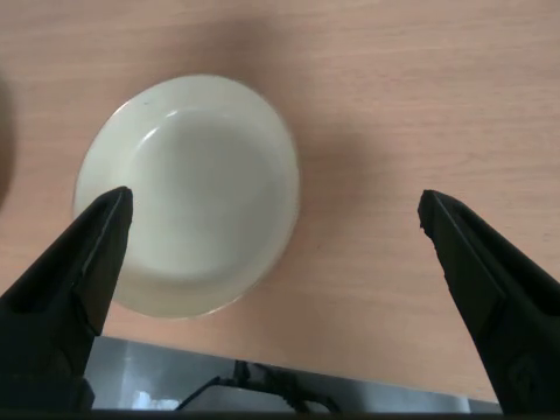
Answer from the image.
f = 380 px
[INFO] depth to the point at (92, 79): 0.31 m
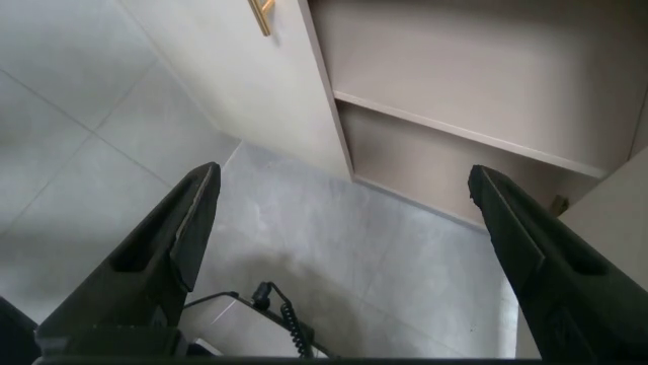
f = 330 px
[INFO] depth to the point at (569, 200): 0.56 m
